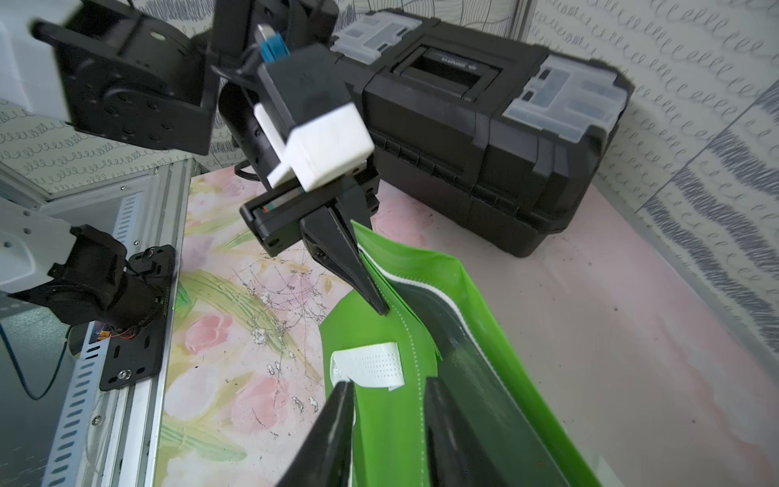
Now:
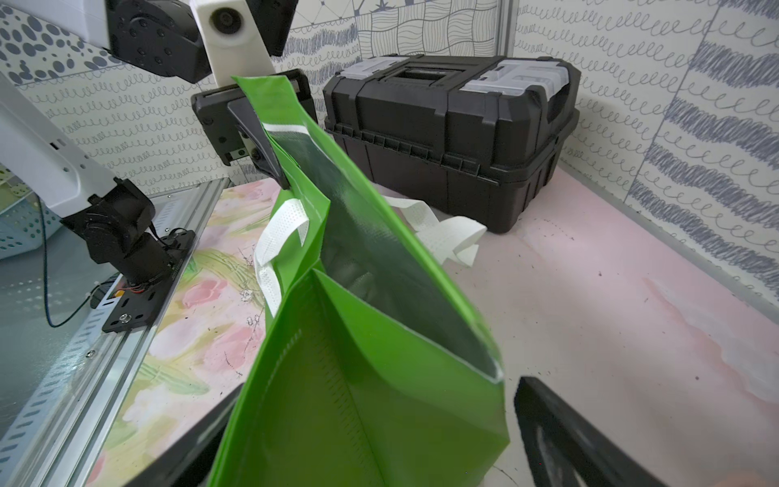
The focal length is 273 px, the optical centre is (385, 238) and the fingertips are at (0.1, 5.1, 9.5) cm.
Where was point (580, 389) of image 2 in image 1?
[598, 436]
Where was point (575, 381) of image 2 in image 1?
[594, 428]
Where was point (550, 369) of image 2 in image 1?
[572, 416]
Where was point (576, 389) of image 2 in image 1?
[595, 437]
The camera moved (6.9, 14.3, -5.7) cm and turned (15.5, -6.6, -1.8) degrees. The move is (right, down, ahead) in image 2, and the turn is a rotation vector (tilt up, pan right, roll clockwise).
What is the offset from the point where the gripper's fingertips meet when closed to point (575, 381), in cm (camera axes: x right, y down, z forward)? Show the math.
Match in image 1: (594, 428)
Lens distortion: small
Without the rotation = (594, 428) rotated by (-15.5, 6.6, 1.8) degrees = (720, 618)
Shift in y = 618 - 381 = 237 px
Pixels from centre = 618 - 238 = 380 px
Depth = (focal length · move down - pixels from centre · move ahead) / shift = (273 · 14.3 - 380 · (-5.7)) / 237 = (3903.9 - (-2166)) / 237 = 6069.9 / 237 = 25.6 cm
Right of the camera ≈ 17.9 cm
Down from the camera ≈ 12.6 cm
From the fingertips = (right, down, depth) - fingertips = (17.9, 12.6, 25.6) - (0.1, 5.1, 9.5) = (17.8, 7.5, 16.1) cm
Is that point where the fingertips would close? no
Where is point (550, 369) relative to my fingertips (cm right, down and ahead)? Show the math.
Match in image 1: (572, 416)
Lens distortion: small
Without the rotation = (572, 416) rotated by (-15.5, 6.6, 1.8) degrees = (679, 590)
Shift in y = 590 - 369 = 221 px
Pixels from centre = 590 - 238 = 352 px
Depth = (focal length · move down - pixels from centre · move ahead) / shift = (273 · 14.3 - 352 · (-5.7)) / 221 = (3903.9 - (-2006.4)) / 221 = 5910.3 / 221 = 26.7 cm
Right of the camera ≈ 16.1 cm
Down from the camera ≈ 12.0 cm
From the fingertips = (right, down, depth) - fingertips = (16.1, 12.0, 26.7) - (0.1, 5.1, 9.5) = (16.0, 6.9, 17.2) cm
Is that point where the fingertips would close? no
